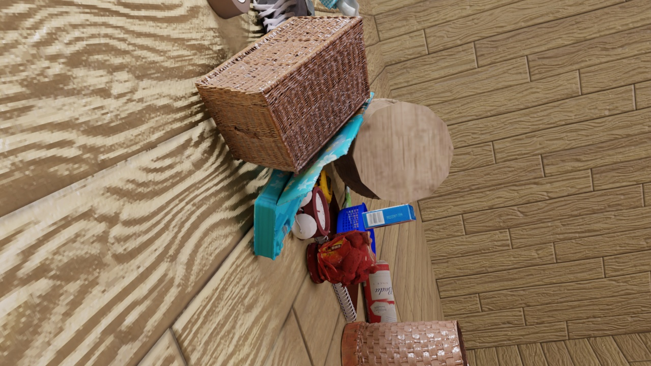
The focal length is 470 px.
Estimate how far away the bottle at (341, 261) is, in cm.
77.0
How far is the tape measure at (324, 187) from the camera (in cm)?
89.2
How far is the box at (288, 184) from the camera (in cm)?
61.9
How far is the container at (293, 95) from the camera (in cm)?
56.9
